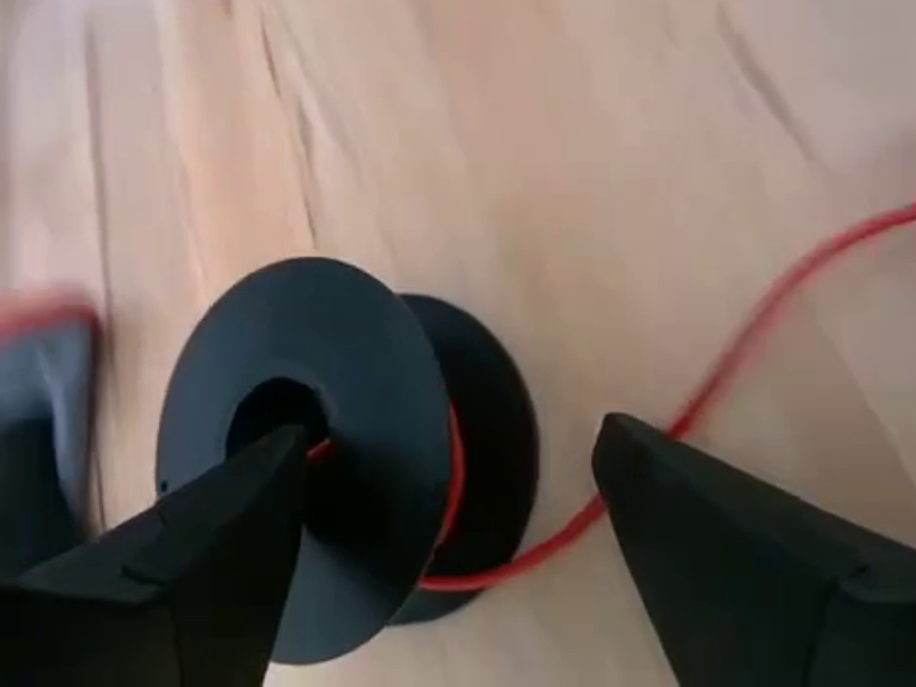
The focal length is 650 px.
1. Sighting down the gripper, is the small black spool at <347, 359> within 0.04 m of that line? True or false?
True.
